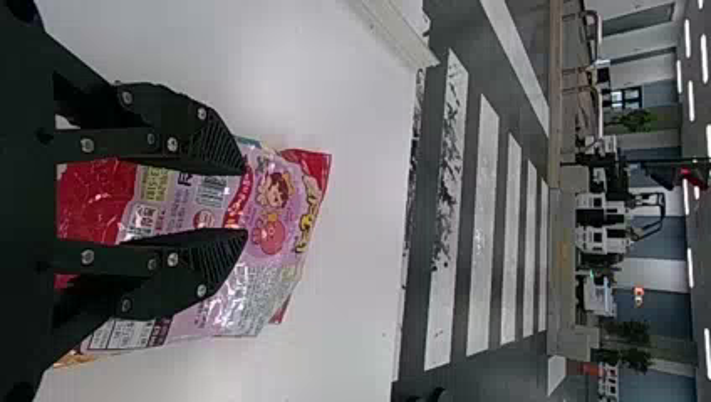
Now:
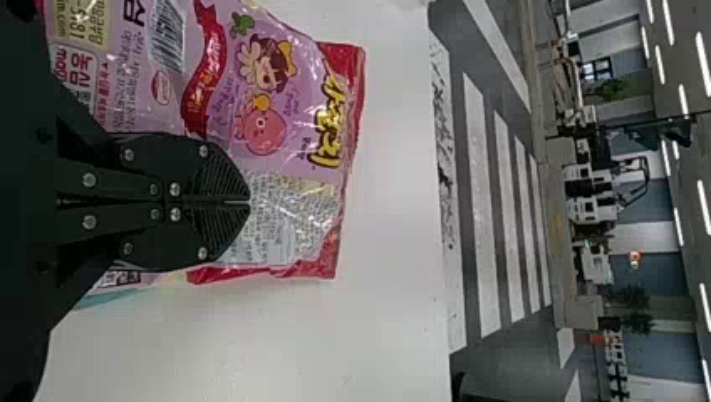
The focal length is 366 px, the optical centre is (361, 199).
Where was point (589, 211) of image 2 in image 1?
[597, 242]
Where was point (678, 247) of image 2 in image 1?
[687, 288]
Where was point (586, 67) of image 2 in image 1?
[614, 95]
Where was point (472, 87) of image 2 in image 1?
[488, 109]
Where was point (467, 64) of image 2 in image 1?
[486, 85]
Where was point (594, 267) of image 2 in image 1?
[596, 298]
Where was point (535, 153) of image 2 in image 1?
[548, 178]
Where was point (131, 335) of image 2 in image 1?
[117, 361]
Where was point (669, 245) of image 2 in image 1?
[679, 285]
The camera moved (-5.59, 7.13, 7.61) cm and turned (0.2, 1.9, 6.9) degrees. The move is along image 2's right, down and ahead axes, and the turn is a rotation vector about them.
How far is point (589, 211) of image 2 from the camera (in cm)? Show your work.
Same point in image 1: (597, 242)
Lens distortion: small
Without the rotation = (597, 242) rotated by (-0.2, -1.9, -6.9) degrees = (584, 215)
Parallax in x = 584 - 589 = -5 px, too small to triangulate
Depth ≈ 786.7 cm
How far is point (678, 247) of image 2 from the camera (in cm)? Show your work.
Same point in image 1: (687, 288)
Lens distortion: small
Without the rotation = (687, 288) rotated by (-0.2, -1.9, -6.9) degrees = (674, 249)
Parallax in x = 674 - 678 = -4 px, too small to triangulate
Depth ≈ 1087.5 cm
